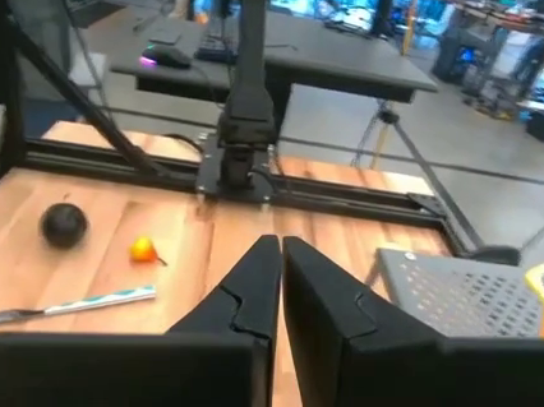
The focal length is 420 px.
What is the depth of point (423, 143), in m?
3.316
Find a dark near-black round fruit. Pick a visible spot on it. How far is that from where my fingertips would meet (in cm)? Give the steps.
Where the fingertips would meet: at (287, 250), depth: about 10.9 cm
Dark near-black round fruit: at (63, 220), depth: about 52.2 cm
Ahead = object depth - fingertip depth = 52.2 - 10.9 = 41.3 cm
Right of the fingertips: about -24.4 cm
Down from the fingertips: about 3.3 cm
Distance = sqrt(ahead^2 + right^2 + down^2) = sqrt(41.3^2 + (-24.4)^2 + 3.3^2) = 48.1 cm
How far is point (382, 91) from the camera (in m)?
1.001
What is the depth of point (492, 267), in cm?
40.1
